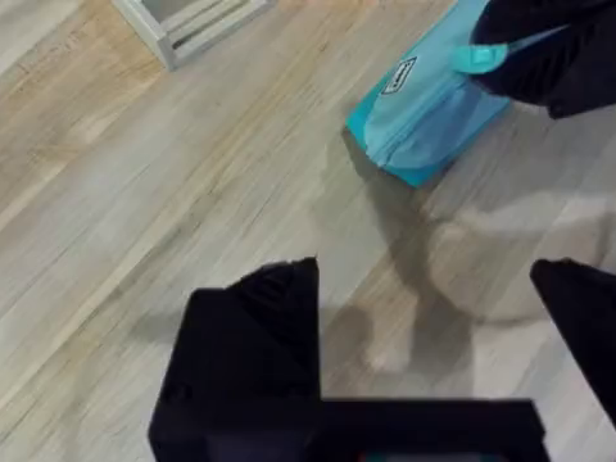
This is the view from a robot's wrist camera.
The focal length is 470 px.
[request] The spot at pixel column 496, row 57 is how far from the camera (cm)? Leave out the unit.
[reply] 25.1
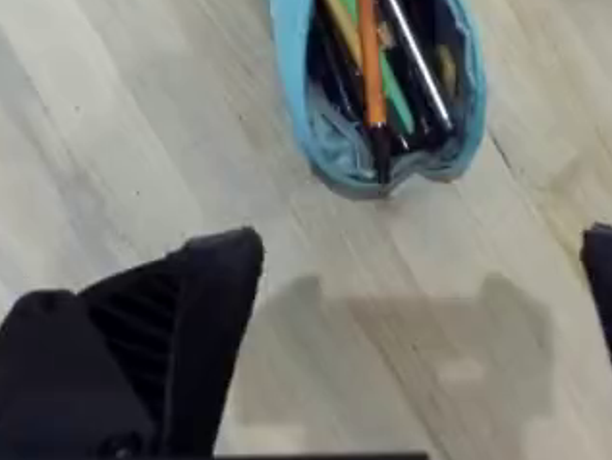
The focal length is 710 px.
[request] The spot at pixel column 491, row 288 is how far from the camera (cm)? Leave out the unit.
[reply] 44.0
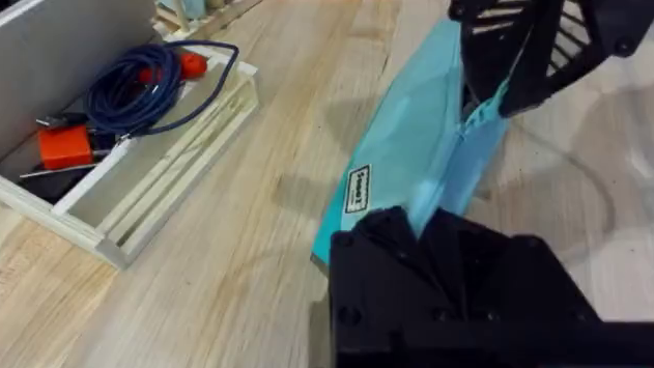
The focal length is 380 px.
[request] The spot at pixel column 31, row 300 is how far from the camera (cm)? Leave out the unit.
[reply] 24.5
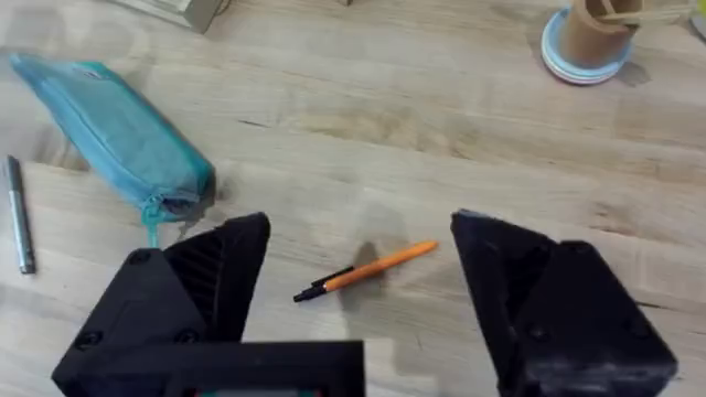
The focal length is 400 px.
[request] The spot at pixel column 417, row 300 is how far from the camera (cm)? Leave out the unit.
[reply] 37.6
